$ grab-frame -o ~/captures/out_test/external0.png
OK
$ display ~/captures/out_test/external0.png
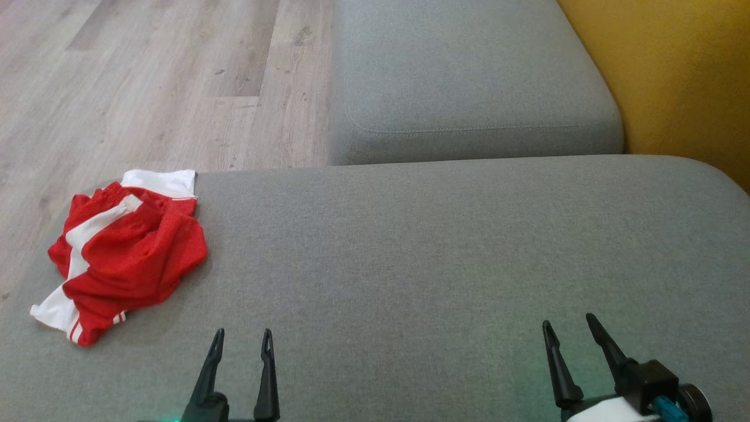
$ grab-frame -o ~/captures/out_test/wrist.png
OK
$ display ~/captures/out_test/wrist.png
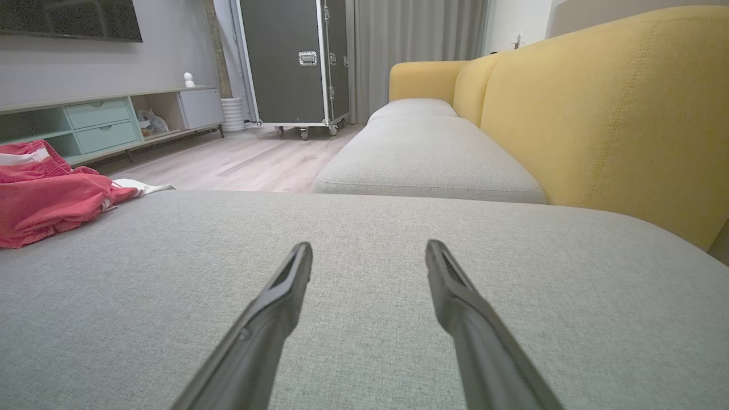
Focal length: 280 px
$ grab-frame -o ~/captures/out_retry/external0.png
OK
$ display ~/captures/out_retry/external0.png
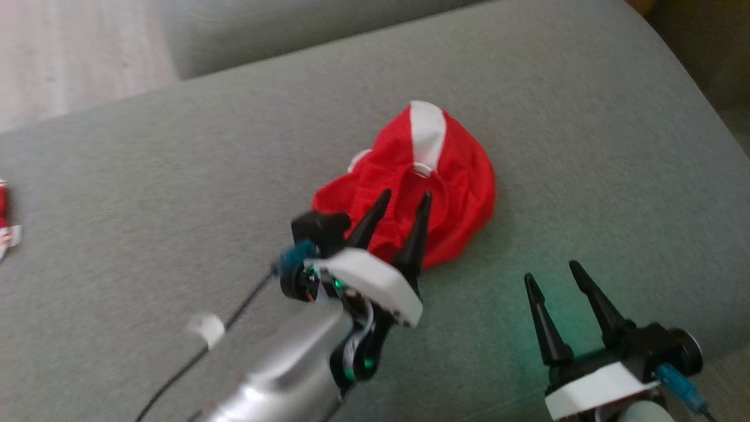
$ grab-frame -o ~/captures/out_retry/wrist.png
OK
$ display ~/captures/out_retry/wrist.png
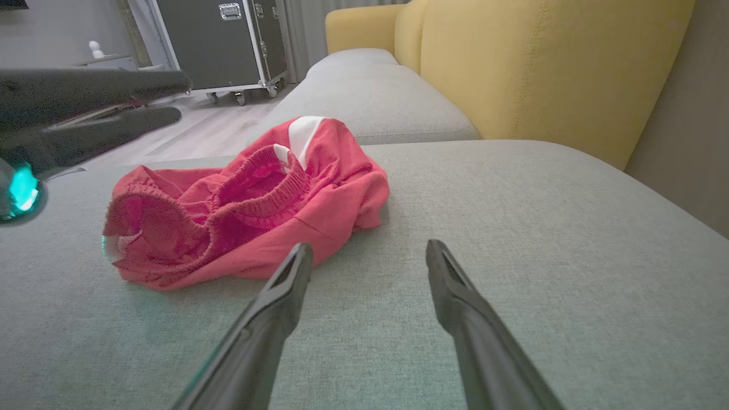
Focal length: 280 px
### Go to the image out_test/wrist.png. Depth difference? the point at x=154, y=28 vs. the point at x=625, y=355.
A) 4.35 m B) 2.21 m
B

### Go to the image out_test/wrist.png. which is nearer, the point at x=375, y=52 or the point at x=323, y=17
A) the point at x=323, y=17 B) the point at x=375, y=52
A

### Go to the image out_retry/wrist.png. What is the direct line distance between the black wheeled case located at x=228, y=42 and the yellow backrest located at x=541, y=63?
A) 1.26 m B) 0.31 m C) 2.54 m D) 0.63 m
C

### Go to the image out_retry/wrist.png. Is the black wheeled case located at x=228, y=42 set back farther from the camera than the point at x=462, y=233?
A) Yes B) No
A

